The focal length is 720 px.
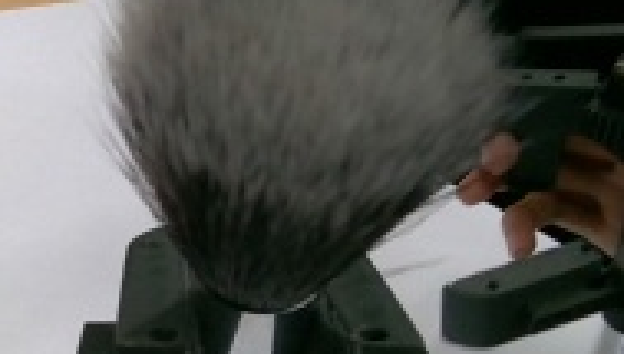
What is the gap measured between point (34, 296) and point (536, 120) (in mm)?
208

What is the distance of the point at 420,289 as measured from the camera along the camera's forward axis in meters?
0.421

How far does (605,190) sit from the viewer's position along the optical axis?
0.951 ft

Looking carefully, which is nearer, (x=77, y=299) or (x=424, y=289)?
(x=77, y=299)

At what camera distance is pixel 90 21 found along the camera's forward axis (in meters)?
0.575

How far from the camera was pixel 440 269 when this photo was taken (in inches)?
17.67

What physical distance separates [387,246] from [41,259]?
21.6 cm

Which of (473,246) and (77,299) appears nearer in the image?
(77,299)

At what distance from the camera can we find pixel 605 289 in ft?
0.701

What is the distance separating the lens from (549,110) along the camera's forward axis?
26.8cm

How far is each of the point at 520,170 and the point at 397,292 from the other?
147 millimetres

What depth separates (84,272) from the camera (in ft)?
1.046

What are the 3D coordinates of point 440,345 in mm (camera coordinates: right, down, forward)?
(65, 87, 383)

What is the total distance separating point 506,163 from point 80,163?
0.755 feet

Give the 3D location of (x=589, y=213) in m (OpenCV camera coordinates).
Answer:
(0.102, 0.015, 0.295)

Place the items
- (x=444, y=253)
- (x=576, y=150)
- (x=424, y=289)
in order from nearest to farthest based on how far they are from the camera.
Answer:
(x=576, y=150) → (x=424, y=289) → (x=444, y=253)

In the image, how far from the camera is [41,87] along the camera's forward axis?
44.9 centimetres

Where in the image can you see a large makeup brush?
(302, 97)
